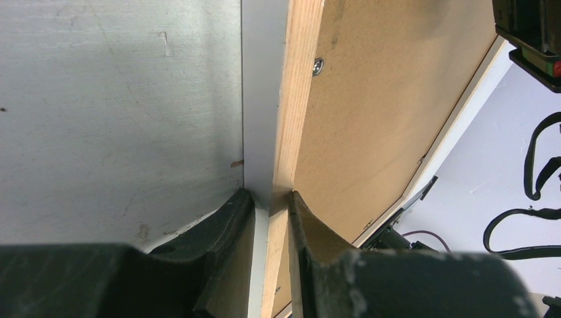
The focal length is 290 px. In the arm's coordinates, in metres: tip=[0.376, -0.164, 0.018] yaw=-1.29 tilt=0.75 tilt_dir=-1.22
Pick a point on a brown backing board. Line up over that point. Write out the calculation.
Brown backing board: pixel (402, 49)
Spot straight below the gripper: (258, 185)
Error right in the picture: about 0.111 m
Error up in the picture: about 0.040 m
Picture right, in the arm's axes = (cos(yaw), sin(yaw)) = (cos(-1.29), sin(-1.29)) = (0.277, -0.961)
Picture up, in the arm's axes = (-sin(yaw), cos(yaw)) = (0.961, 0.277)
Move = error right * picture right + error up * picture up = 0.111 * (0.277, -0.961) + 0.040 * (0.961, 0.277) = (0.069, -0.096) m
New position = tip + move = (0.376, -0.164) + (0.069, -0.096) = (0.445, -0.260) m
Distance to move = sqrt(0.069^2 + (-0.096)^2) = 0.118 m
Already lined up (within 0.02 m)? 0.118 >= 0.02, so no
